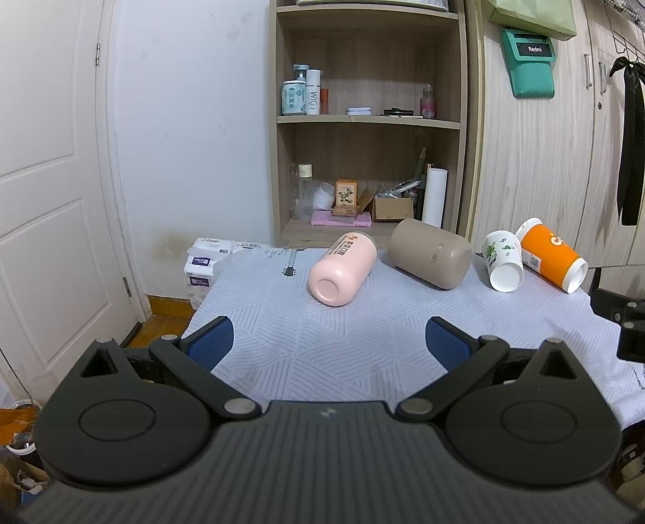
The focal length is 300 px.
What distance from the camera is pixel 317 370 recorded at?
0.847 ft

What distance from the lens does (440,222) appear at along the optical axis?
0.82 metres

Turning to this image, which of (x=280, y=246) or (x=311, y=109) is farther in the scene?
(x=280, y=246)

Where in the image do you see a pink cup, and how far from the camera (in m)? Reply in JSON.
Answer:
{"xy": [342, 269], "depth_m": 0.339}

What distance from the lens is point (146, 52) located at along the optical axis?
0.90m

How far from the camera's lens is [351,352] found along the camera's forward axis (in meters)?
0.28

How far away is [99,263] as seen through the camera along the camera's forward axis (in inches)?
41.08

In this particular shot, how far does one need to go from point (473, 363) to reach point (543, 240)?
1.503 feet

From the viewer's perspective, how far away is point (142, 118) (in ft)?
3.34

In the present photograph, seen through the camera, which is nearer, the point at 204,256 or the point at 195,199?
the point at 204,256

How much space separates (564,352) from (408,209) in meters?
0.83

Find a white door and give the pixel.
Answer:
(53,201)

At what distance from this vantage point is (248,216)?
1173 millimetres

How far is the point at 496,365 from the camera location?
0.247 ft

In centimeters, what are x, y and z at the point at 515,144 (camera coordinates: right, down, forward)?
(45.9, -25.0, 59.1)

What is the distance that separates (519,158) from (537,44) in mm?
301

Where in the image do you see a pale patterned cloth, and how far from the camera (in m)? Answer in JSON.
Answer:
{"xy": [322, 343], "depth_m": 0.294}

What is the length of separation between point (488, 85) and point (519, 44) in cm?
13.9

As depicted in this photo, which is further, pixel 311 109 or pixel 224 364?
pixel 311 109

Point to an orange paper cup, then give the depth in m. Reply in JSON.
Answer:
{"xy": [552, 254], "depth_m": 0.381}

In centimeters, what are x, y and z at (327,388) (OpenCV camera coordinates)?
(0.1, 12.1, 23.9)

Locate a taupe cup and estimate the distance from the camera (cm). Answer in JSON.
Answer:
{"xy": [430, 253], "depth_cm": 37.2}
